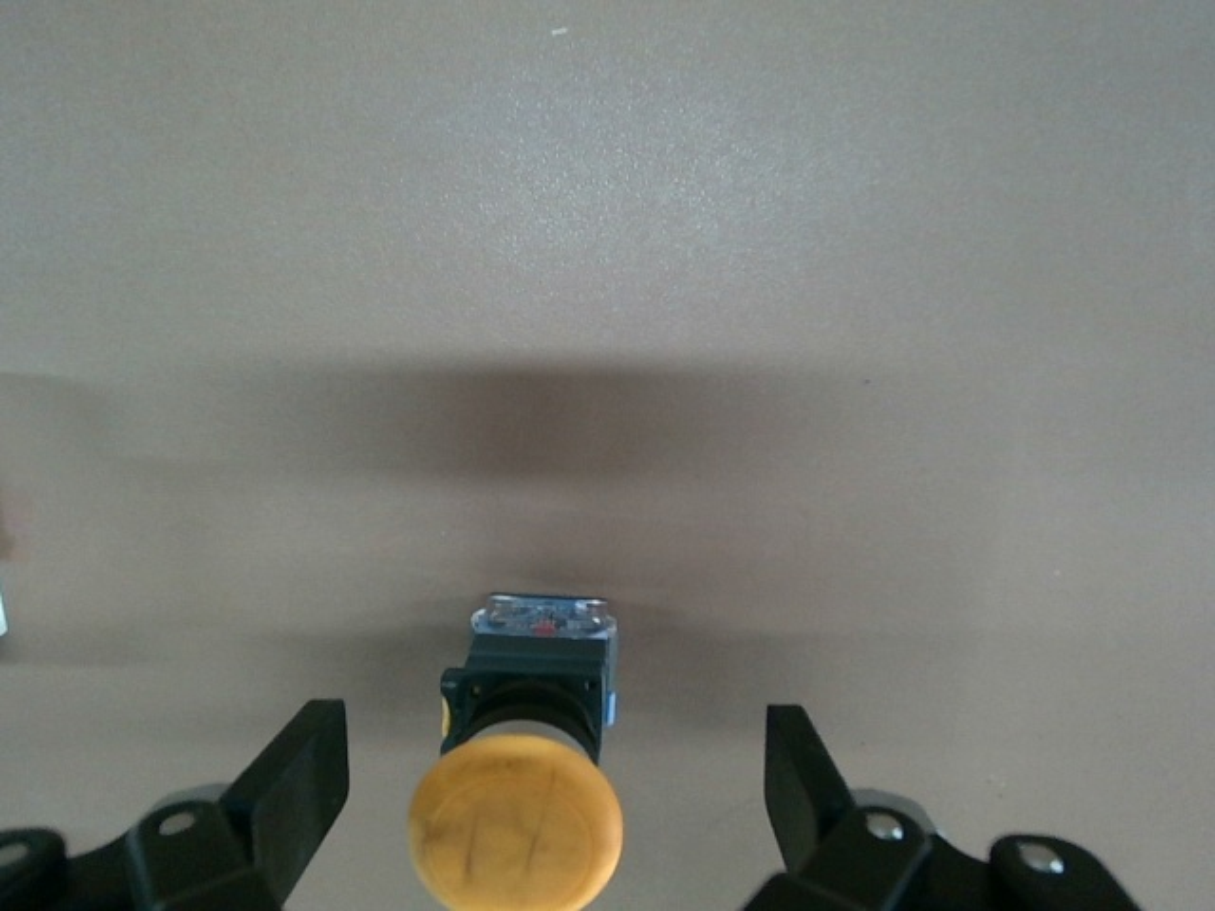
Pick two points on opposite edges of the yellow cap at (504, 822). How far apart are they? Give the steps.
True size: about 3.8 cm
Edge pixels: (411, 822), (621, 822)
Size in the image = 621 - 411 = 210 px
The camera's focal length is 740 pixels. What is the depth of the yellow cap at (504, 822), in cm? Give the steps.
Distance from the camera = focal length * true size / size in the image = 740 * 3.8 / 210 = 13.4 cm
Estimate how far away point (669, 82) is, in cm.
17.5
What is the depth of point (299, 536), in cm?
19.7
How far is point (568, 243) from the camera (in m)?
0.182
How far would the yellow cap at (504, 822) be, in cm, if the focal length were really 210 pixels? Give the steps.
Distance from the camera = focal length * true size / size in the image = 210 * 3.8 / 210 = 3.8 cm
